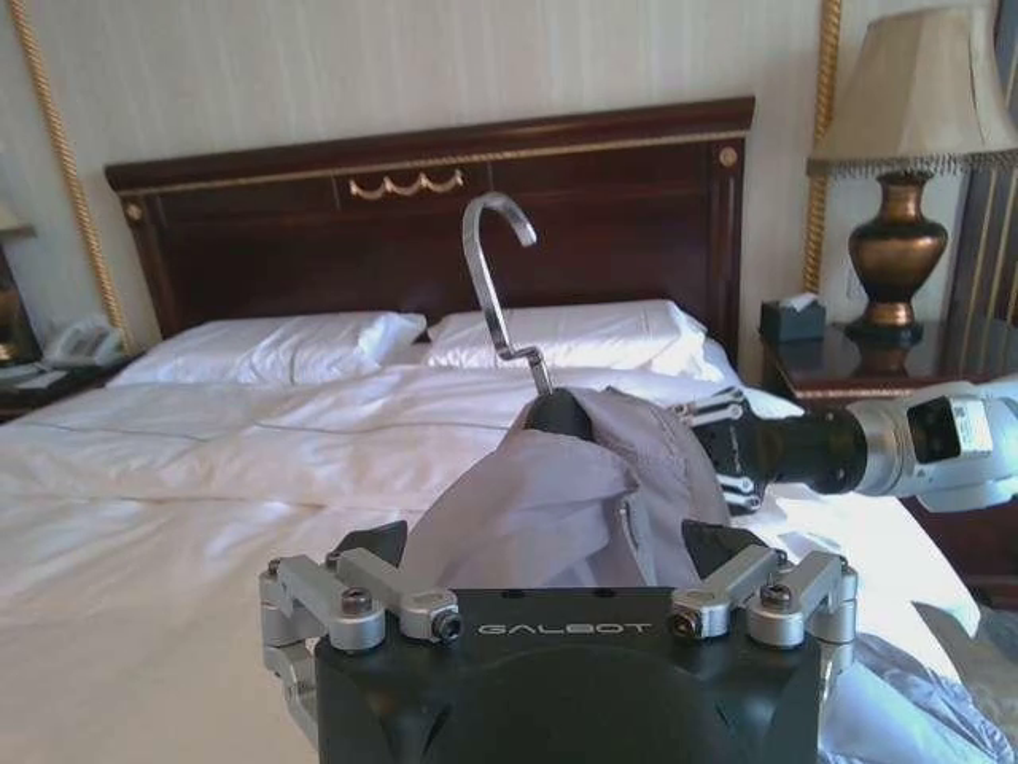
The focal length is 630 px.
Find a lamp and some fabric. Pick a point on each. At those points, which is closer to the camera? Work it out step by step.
Lamp: at (920, 112), depth ≈ 129.7 cm
Fabric: at (334, 346), depth ≈ 171.3 cm
Comparison: 129.7 < 171.3
Closer: lamp
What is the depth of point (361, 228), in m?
1.930
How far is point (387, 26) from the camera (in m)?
1.758
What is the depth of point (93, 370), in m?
1.931
